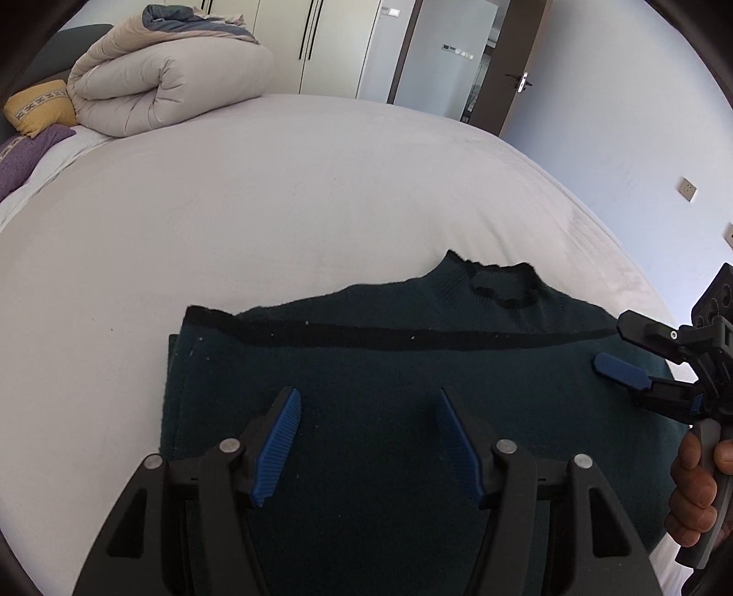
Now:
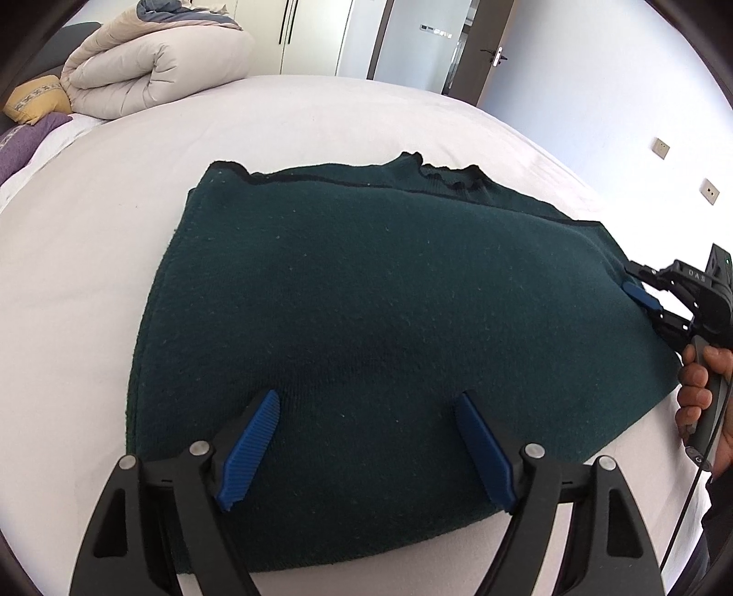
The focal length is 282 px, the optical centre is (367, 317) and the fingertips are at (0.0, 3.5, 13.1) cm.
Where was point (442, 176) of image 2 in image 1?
[494, 289]
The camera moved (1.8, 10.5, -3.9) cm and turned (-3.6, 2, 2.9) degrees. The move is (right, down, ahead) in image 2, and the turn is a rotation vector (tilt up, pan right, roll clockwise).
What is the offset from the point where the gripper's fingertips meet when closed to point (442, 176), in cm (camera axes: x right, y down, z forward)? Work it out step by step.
Match in image 1: (494, 289)
Lens distortion: too large to triangulate
Depth by eye ≈ 26.7 cm
Right of the camera ≈ 8.0 cm
Down from the camera ≈ -15.2 cm
From the fingertips = (right, down, depth) − fingertips = (8.0, -15.2, 26.7) − (0.0, 3.5, 13.1) = (8.0, -18.7, 13.6) cm
If I closed now, would that point be between the fingertips? no
